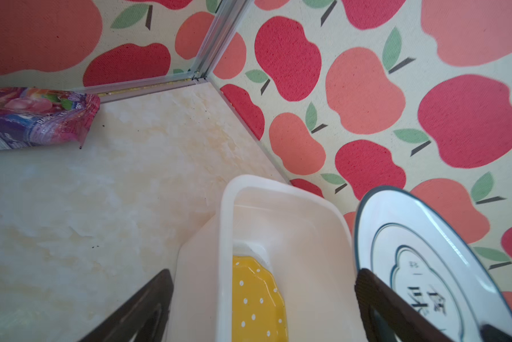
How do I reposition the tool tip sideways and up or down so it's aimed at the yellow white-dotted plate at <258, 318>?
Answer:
Left: 0.011 m, then down: 0.263 m.
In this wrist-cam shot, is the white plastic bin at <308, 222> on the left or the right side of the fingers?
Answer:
Right.
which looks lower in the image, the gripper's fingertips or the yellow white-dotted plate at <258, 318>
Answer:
The yellow white-dotted plate at <258, 318>.
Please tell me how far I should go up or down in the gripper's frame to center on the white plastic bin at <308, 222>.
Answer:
Down: 0.138 m.
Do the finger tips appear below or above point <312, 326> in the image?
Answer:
Above.
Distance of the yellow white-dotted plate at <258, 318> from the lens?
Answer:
About 0.317 m.
